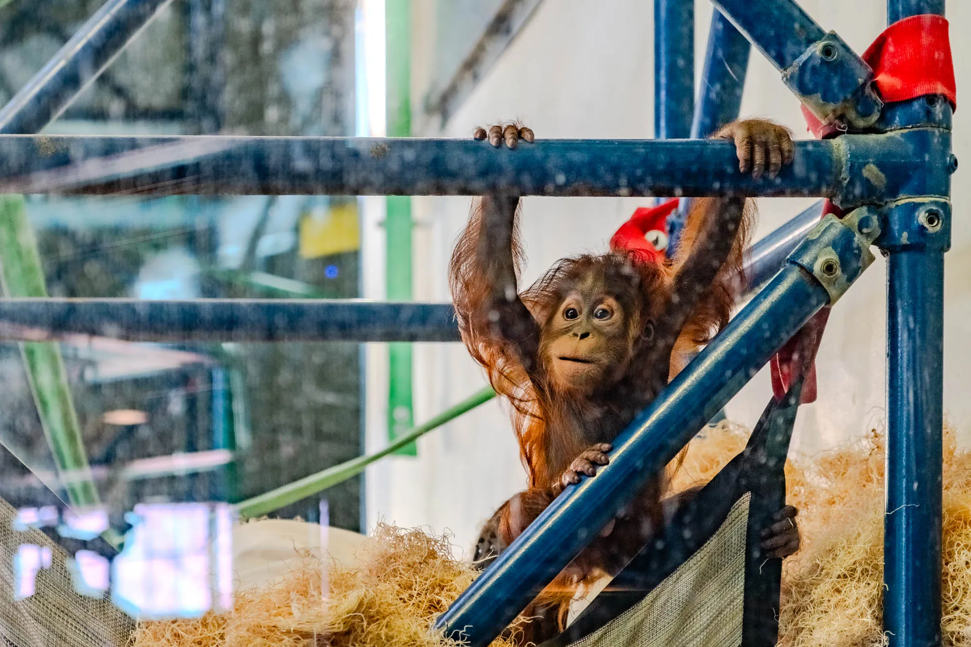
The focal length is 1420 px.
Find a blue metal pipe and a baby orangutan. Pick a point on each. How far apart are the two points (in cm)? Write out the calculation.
Blue metal pipe: at (636, 457), depth ≈ 139.6 cm
Baby orangutan: at (597, 349), depth ≈ 180.2 cm
Gap across the image ≈ 10.0 cm
Depth gap = 180.2 − 139.6 = 40.6 cm
Total distance = √(gap across the image² + depth gap²) = √(10.0² + 40.6²) = 41.8 cm
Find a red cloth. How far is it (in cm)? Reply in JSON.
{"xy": [907, 64], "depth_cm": 142.2}
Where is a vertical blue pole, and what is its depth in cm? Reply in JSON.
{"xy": [716, 93], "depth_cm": 198.0}
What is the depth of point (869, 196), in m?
1.417
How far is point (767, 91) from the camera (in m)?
2.366
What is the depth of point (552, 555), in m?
1.384
